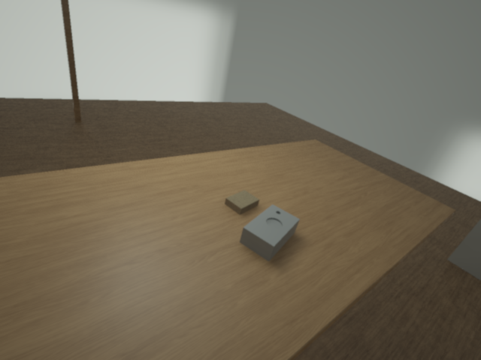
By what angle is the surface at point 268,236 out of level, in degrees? 0 degrees
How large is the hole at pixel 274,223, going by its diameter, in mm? 45 mm
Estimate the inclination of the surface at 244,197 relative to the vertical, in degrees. 90 degrees
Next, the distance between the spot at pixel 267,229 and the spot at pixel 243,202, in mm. 154 mm
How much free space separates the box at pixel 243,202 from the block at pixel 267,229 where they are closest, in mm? 59 mm
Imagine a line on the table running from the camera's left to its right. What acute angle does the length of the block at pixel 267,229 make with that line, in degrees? 54 degrees
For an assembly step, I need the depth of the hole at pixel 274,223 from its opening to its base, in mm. 6 mm
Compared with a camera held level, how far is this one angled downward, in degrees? 29 degrees
